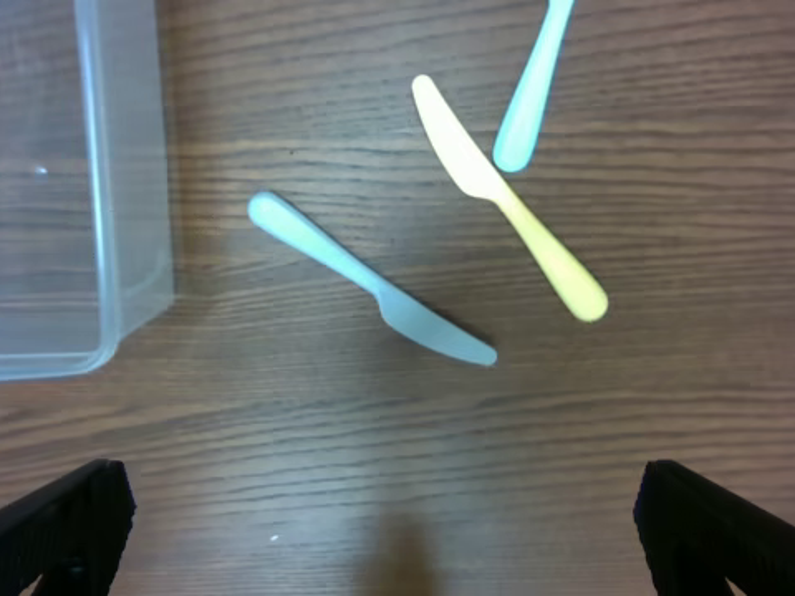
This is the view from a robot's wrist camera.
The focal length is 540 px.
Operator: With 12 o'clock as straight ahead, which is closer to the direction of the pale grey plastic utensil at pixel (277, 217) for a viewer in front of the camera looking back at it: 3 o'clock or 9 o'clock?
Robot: 3 o'clock.
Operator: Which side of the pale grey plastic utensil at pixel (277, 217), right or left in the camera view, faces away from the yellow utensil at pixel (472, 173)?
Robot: Left.
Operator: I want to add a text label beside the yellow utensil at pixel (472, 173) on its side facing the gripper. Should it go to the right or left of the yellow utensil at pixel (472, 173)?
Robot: Left.
